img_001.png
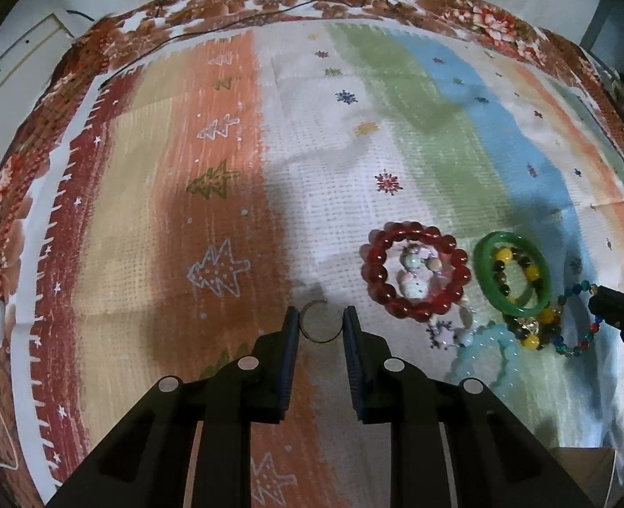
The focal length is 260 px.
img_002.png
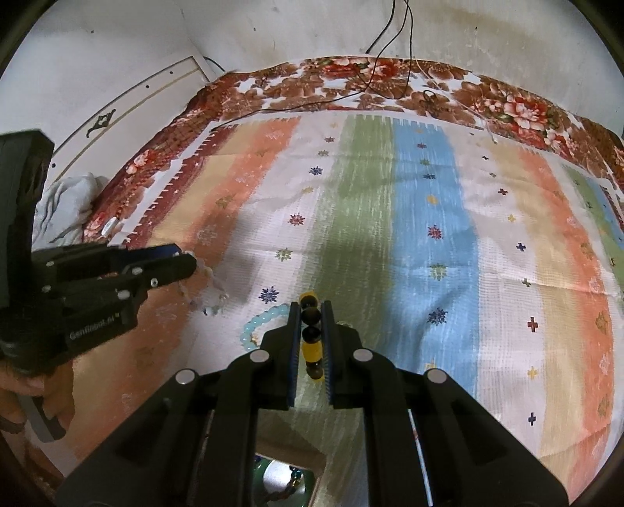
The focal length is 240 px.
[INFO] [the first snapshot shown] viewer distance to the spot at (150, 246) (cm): 16.7
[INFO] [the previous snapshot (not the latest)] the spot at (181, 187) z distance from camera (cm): 18.5
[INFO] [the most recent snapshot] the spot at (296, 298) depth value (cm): 26.6
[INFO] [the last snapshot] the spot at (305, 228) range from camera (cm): 32.5
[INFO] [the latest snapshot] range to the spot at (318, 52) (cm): 72.6
